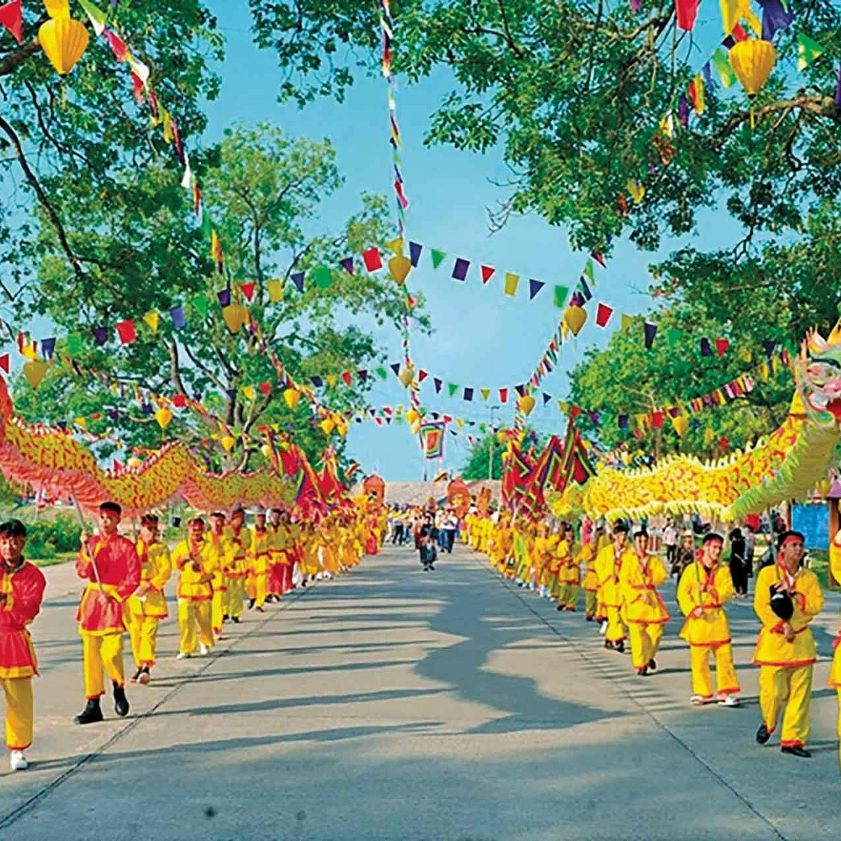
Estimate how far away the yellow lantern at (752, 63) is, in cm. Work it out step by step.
Edge pixels: (752, 38), (752, 95)
Physical size ≈ 34.0 cm
Apparent size = 95 - 38 = 57 px
Focal length ≈ 1210 px
Depth = focal length · physical size / apparent size = 1210 · 34.0 / 57 = 721.8 cm
